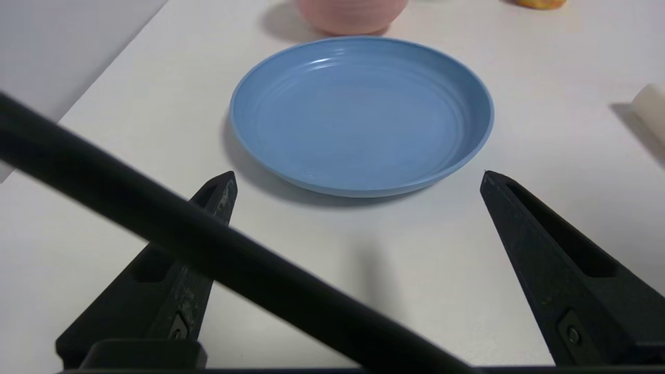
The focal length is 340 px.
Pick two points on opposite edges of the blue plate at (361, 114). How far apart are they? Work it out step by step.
True size ≈ 19.5 cm
Opposite edges: (229, 117), (493, 117)
Apparent size = 493 − 229 = 264 px
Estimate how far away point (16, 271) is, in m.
0.201
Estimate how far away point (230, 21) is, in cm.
43.0
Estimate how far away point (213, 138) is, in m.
0.277
